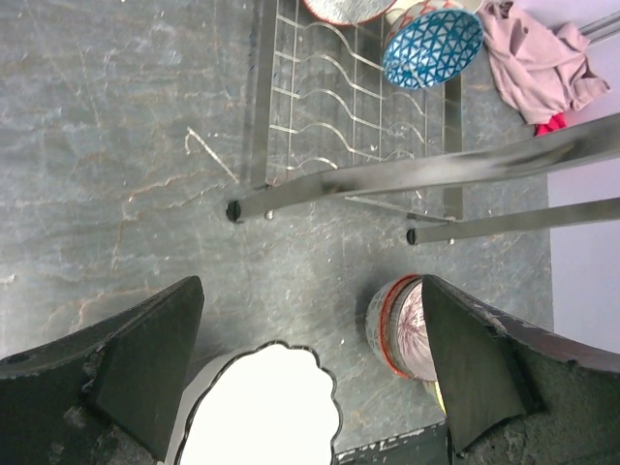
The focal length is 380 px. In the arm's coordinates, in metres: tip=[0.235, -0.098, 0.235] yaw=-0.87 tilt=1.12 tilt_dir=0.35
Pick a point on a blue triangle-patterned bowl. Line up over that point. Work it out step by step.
Blue triangle-patterned bowl: at (440, 43)
Going straight down, the gripper lands at: (163, 281)
Gap right in the image ≈ 0.269 m
Gap up in the image ≈ 0.273 m
Image right, in the arm's axes = (cos(yaw), sin(yaw)) = (cos(-0.87), sin(-0.87)) = (0.645, -0.764)
Image up, in the arm's axes = (-sin(yaw), cos(yaw)) = (0.764, 0.645)
Move = gap right × image right + gap up × image up = 0.269 × (0.645, -0.764) + 0.273 × (0.764, 0.645) = (0.382, -0.029) m
New position = tip + move = (0.235, -0.098) + (0.382, -0.029) = (0.617, -0.127) m
Length of the move = √(0.382² + (-0.029)²) = 0.383 m
Lined up before moving (within 0.02 m)? 0.383 ≥ 0.02, so no
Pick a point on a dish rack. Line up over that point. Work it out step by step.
Dish rack: at (330, 113)
Going straight down, the gripper lands at: (163, 281)
Gap right in the image ≈ 0.185 m
Gap up in the image ≈ 0.201 m
Image right, in the arm's axes = (cos(yaw), sin(yaw)) = (cos(-0.87), sin(-0.87)) = (0.645, -0.764)
Image up, in the arm's axes = (-sin(yaw), cos(yaw)) = (0.764, 0.645)
Move = gap right × image right + gap up × image up = 0.185 × (0.645, -0.764) + 0.201 × (0.764, 0.645) = (0.273, -0.012) m
New position = tip + move = (0.235, -0.098) + (0.273, -0.012) = (0.508, -0.110) m
Length of the move = √(0.273² + (-0.012)²) = 0.273 m
Lined up before moving (within 0.02 m)? 0.273 ≥ 0.02, so no
